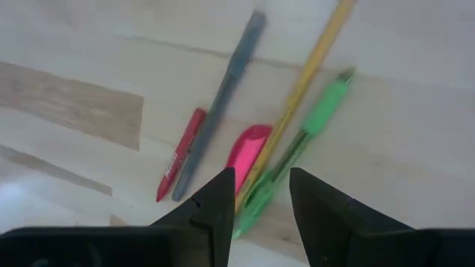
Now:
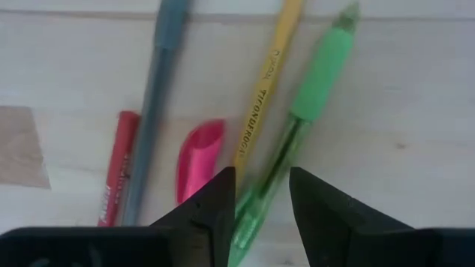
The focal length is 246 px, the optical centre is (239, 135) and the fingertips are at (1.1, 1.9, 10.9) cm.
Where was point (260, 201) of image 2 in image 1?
[271, 183]
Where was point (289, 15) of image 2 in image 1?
[310, 67]
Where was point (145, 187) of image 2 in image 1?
[199, 160]
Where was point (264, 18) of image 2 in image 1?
[295, 66]
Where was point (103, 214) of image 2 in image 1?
[167, 172]
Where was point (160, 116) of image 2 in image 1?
[220, 116]
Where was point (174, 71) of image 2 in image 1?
[235, 89]
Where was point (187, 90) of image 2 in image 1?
[241, 102]
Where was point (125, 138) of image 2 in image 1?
[195, 125]
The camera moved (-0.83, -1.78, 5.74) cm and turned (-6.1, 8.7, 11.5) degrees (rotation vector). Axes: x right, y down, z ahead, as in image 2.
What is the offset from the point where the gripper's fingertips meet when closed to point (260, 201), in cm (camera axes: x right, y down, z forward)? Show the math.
Match in image 1: (271, 183)
Lens distortion: small
Corrected for the turn = (271, 183) rotated by (6.1, -8.7, -11.5) degrees = (240, 153)
Disparity in y = 153 - 201 = -48 px
Pixels from centre = 153 - 135 = 18 px
Depth = (focal length × move down - pixels from centre × move ahead) / disparity = (246 × (-1.78) - 18 × 5.74) / (-48) = (-437.88 - 103.32) / (-48) = -541.2 / (-48) = 11.3 cm
Right of the camera = (x - centre x) × depth / focal length = (260 - 239) × 11.3 / 246 = 1.0 cm
Down from the camera = (y - centre y) × depth / focal length = (201 - 135) × 11.3 / 246 = 3.0 cm
From the fingertips = (right, down, depth) - fingertips = (1.0, 3.0, 11.3) - (1.1, 1.9, 10.9) = (-0.1, 1.1, 0.4) cm
Between the fingers? maybe
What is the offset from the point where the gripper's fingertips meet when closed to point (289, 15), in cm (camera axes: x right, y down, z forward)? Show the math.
Match in image 1: (310, 67)
Lens distortion: small
Corrected for the turn = (310, 67) rotated by (6.1, -8.7, -11.5) degrees = (255, 31)
Disparity in x = 255 - 289 = -34 px
Pixels from centre = 255 - 239 = 16 px
Depth = (focal length × move right - pixels from centre × move ahead) / disparity = (246 × (-0.83) - 16 × 5.74) / (-34) = (-204.18 - 91.84) / (-34) = -296.02 / (-34) = 8.7 cm
Right of the camera = (x - centre x) × depth / focal length = (289 - 239) × 8.7 / 246 = 1.8 cm
Down from the camera = (y - centre y) × depth / focal length = (15 - 135) × 8.7 / 246 = -4.2 cm
From the fingertips = (right, down, depth) - fingertips = (1.8, -4.2, 8.7) - (1.1, 1.9, 10.9) = (0.7, -6.1, -2.2) cm
Between the fingers? no
